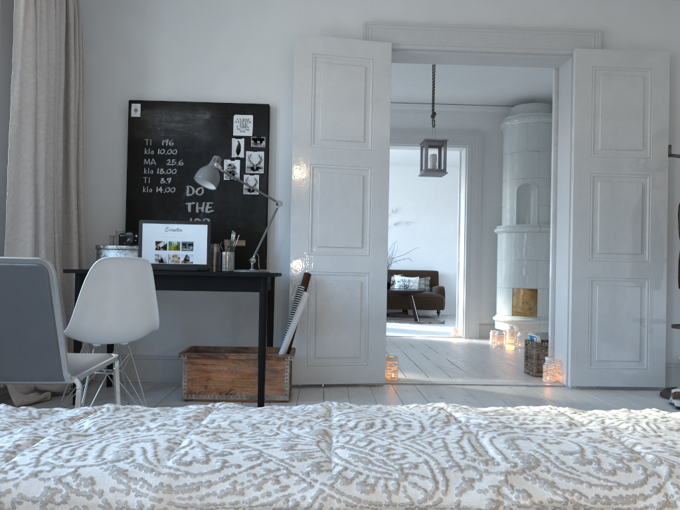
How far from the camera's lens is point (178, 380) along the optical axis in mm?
4006

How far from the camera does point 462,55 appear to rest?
4.14m

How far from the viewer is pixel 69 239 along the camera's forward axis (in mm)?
3695

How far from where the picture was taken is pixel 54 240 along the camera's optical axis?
3.51 meters

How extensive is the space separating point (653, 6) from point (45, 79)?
405 centimetres

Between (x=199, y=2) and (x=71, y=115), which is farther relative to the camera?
(x=199, y=2)

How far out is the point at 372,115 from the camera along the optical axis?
4.00 meters

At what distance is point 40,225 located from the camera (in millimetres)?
3301

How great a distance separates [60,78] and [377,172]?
208 centimetres

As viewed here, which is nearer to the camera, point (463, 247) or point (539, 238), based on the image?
point (539, 238)

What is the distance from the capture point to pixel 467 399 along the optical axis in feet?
12.0

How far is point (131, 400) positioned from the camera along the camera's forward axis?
3.45 metres

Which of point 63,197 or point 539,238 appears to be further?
point 539,238

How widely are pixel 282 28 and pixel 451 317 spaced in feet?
24.3

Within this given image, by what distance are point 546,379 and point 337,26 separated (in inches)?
114

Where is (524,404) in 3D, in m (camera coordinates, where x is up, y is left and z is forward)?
(-0.83, -1.10, 3.53)

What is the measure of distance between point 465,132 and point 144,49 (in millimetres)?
4196

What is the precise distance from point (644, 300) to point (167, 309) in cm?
329

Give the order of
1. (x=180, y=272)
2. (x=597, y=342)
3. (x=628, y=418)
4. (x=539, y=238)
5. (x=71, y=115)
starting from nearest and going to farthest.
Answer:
(x=628, y=418) < (x=180, y=272) < (x=71, y=115) < (x=597, y=342) < (x=539, y=238)

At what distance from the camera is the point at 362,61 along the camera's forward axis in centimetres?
400

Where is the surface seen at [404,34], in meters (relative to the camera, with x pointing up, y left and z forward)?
(1.60, -0.44, 4.07)

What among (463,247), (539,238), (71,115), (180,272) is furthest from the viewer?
(463,247)

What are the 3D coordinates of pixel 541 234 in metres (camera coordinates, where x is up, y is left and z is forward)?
(0.35, -2.24, 6.56)
